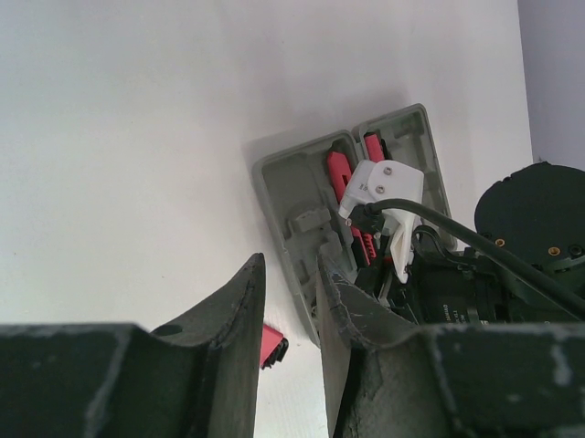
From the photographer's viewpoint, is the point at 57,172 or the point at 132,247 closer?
the point at 57,172

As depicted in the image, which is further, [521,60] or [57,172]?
[521,60]

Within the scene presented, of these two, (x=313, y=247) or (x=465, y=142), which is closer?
(x=313, y=247)

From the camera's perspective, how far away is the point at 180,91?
0.293m

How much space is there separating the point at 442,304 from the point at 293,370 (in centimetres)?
18.2

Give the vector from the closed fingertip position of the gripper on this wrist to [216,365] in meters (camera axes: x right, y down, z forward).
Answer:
(-0.010, 0.005, -0.093)

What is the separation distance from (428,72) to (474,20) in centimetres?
15.8

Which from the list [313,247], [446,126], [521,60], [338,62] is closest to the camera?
[313,247]

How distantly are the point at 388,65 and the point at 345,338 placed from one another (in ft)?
1.421

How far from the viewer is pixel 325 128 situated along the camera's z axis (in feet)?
1.235

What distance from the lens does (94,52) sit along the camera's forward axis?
25.8 centimetres

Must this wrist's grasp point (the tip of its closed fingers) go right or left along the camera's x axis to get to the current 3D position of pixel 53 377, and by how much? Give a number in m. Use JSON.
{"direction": "left", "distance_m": 0.019}

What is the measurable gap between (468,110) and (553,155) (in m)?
0.266

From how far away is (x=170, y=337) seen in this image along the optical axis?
69 millimetres

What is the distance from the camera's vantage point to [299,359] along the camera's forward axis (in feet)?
1.181

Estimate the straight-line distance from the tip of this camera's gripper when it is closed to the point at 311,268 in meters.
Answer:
0.210

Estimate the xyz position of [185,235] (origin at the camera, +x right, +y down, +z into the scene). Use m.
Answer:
(-0.092, 0.014, 0.296)

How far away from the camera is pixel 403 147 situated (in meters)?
0.425

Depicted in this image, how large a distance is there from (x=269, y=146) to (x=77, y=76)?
0.161m

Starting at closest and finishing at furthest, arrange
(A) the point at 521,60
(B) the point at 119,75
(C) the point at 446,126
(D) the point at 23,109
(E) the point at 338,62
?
(D) the point at 23,109, (B) the point at 119,75, (E) the point at 338,62, (C) the point at 446,126, (A) the point at 521,60

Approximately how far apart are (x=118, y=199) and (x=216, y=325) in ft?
0.744

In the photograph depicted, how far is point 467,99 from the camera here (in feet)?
1.724

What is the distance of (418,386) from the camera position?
0.036 meters

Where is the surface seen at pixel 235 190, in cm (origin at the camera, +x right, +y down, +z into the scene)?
(-5.4, -2.6, 32.0)

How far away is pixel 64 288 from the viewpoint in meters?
0.249

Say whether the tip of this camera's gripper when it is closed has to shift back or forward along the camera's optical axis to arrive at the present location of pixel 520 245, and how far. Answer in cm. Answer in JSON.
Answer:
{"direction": "forward", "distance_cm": 2.0}

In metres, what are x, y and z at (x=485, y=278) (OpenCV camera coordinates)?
(0.124, 0.038, 0.229)
